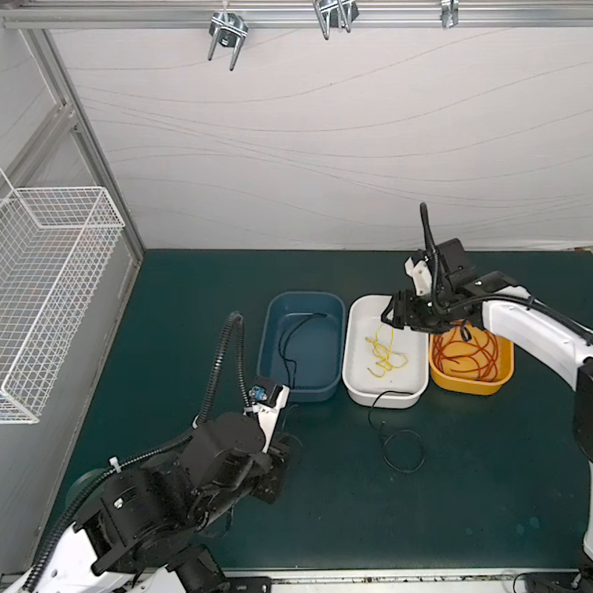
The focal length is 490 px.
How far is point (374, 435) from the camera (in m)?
0.93
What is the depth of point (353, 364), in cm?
102.4
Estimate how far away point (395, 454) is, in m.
0.89
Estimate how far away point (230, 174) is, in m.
1.09
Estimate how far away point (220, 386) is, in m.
0.49
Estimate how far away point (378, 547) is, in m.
0.80
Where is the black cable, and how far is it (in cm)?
(316, 313), 110.0 cm
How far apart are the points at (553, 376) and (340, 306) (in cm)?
53.6
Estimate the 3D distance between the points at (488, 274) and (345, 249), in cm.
60.2
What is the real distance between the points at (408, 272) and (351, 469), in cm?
37.4
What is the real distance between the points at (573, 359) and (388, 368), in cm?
49.8
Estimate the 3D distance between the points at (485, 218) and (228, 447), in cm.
92.7
